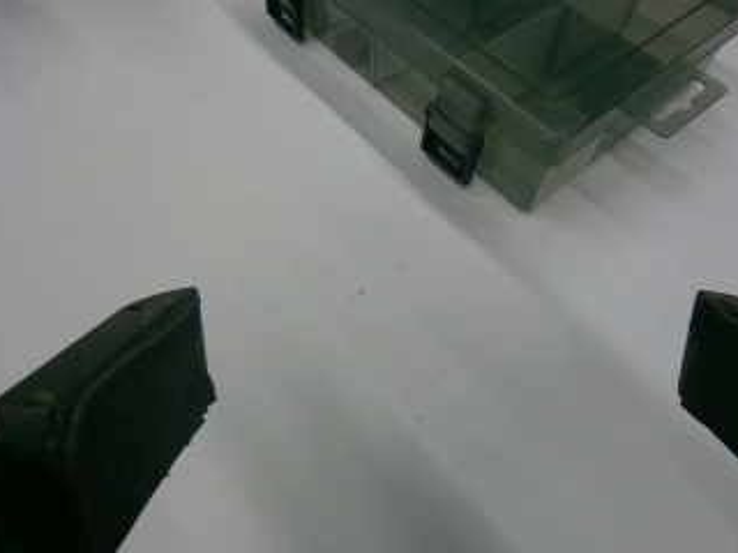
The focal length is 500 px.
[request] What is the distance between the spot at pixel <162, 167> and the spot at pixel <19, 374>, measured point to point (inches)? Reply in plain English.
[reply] Straight-line distance, the spot at pixel <162, 167> to the spot at pixel <19, 374>: 3.7 inches.
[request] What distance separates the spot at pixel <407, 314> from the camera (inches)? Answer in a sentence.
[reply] Seen from the camera, the spot at pixel <407, 314> lies at a depth of 7.1 inches.
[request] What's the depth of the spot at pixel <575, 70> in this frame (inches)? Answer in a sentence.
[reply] The image puts the spot at pixel <575, 70> at a depth of 8.3 inches.
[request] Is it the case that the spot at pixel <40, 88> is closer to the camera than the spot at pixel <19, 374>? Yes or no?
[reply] no
